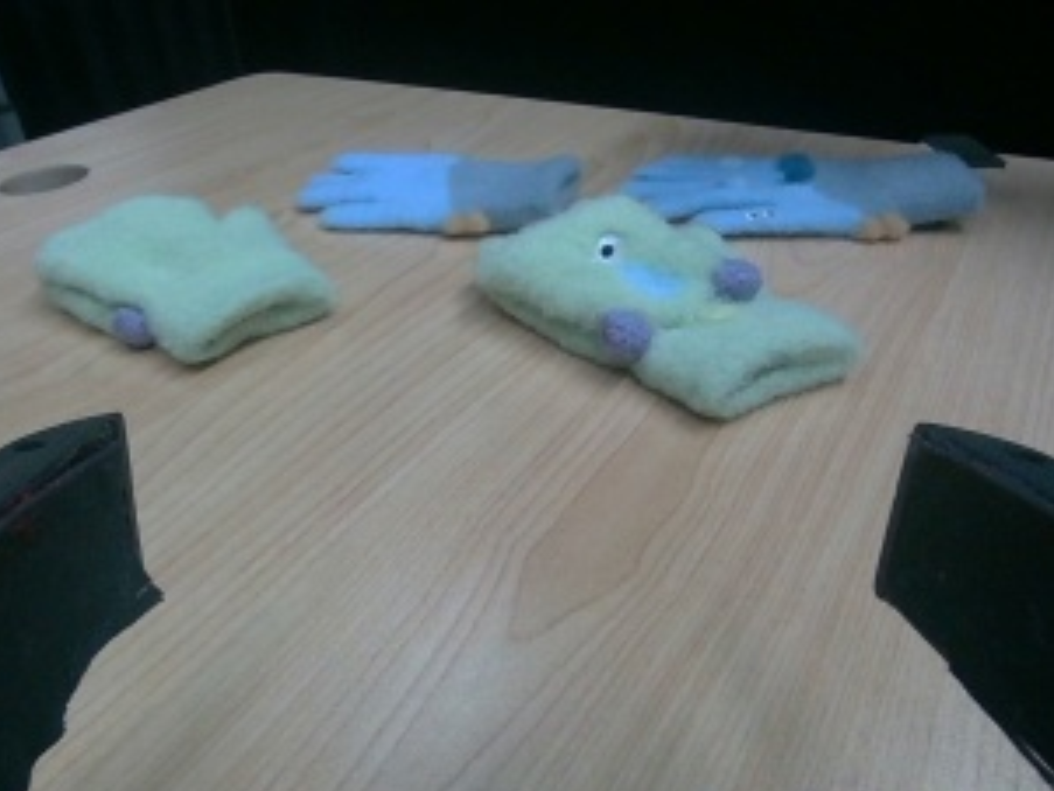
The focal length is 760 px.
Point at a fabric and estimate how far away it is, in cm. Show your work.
Location: (187, 281)
Edge pixels: (78, 316), (277, 238)
Size in pixels = sqrt((277 - 78)**2 + (316 - 238)**2) = 214 px
Physical size ~ 7.6 cm
Depth = focal length * physical size / size in pixels = 760 * 7.6 / 214 = 27.0 cm
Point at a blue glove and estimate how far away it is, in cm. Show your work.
Location: (383, 190)
Edge pixels: (303, 190), (576, 195)
Size in pixels = sqrt((576 - 303)**2 + (195 - 190)**2) = 273 px
Physical size ~ 12.7 cm
Depth = focal length * physical size / size in pixels = 760 * 12.7 / 273 = 35.4 cm
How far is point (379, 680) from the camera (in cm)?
14.8
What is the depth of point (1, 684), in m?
0.07
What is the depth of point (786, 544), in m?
0.17
